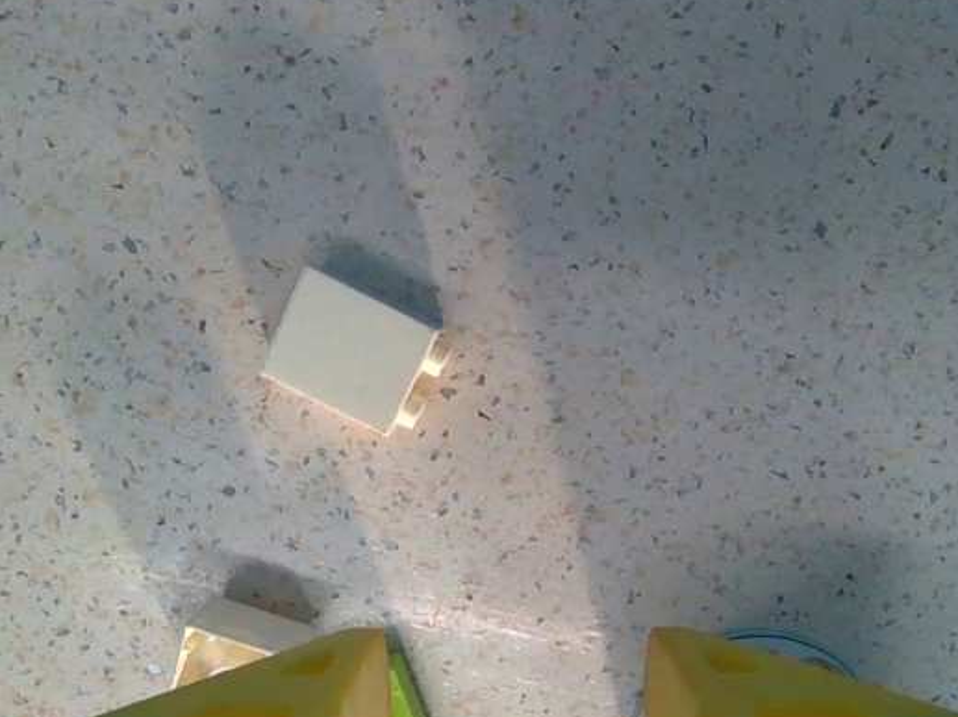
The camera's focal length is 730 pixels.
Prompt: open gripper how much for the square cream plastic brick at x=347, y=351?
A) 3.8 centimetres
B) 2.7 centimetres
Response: A

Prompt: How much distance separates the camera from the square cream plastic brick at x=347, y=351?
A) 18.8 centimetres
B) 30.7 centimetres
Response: A

